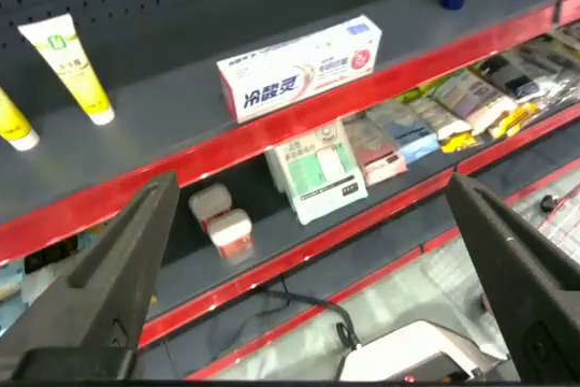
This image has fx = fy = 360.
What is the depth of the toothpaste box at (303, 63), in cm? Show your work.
Physical span ≈ 6.7 cm
Edges: (295, 38), (314, 96)
Span in pixels = sqrt((314 - 295)^2 + (96 - 38)^2) = 61 px
Distance = focal length * physical span / span in pixels = 360 * 6.7 / 61 = 39.5 cm
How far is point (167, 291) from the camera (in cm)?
71.6
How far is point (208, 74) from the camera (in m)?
0.463
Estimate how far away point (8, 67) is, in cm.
49.5
